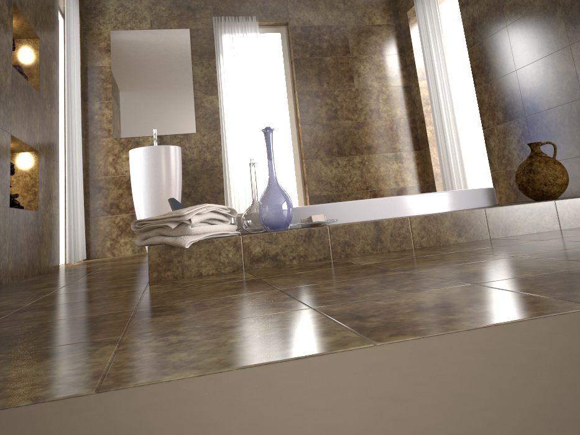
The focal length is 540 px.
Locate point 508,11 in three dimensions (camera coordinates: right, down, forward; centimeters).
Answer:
(168, -154, 385)

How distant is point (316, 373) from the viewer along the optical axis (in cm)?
65

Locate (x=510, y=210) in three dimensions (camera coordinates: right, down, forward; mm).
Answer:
(913, -29, 2274)

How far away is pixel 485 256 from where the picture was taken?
1.62 m

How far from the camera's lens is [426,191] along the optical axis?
5.66m

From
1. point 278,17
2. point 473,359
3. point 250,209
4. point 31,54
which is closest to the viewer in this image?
point 473,359

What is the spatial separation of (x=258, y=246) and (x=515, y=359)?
149 centimetres

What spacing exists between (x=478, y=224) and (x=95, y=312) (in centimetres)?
153

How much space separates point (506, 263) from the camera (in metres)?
1.41

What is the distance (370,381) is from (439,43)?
479 cm

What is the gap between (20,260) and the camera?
2.85 m

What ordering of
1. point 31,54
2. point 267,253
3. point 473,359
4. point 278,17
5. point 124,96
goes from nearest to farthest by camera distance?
point 473,359 < point 267,253 < point 31,54 < point 124,96 < point 278,17

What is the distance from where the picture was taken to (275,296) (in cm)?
128

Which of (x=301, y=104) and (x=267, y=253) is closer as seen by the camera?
(x=267, y=253)

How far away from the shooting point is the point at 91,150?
4.99m

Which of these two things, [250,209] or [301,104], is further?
[301,104]

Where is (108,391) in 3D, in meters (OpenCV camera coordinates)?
(-0.20, 0.19, 0.67)

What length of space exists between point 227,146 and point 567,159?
9.78ft

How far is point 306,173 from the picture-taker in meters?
5.40

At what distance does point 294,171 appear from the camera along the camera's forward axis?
5484 millimetres

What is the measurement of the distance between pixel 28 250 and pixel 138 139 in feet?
7.41

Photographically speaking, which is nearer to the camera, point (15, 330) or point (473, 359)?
point (473, 359)

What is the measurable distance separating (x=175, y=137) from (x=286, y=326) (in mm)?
4466
